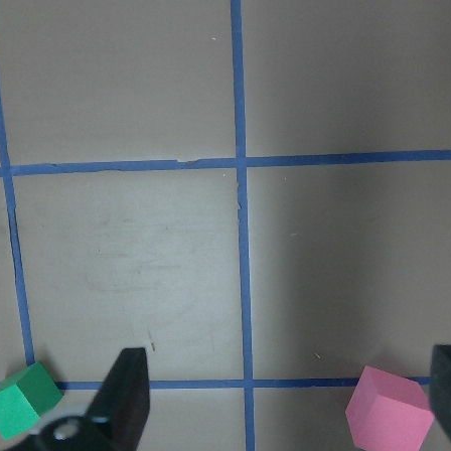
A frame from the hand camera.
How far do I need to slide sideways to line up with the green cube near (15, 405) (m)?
0.256 meters to the left
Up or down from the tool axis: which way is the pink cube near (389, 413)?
down
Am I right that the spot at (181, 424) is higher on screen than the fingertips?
no
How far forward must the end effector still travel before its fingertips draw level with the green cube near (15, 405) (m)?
0.271 meters
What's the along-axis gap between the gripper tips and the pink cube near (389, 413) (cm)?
25.6 centimeters
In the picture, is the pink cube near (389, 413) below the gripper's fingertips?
yes
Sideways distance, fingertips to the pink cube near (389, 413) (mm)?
110 millimeters to the right
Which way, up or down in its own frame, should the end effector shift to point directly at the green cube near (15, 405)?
down
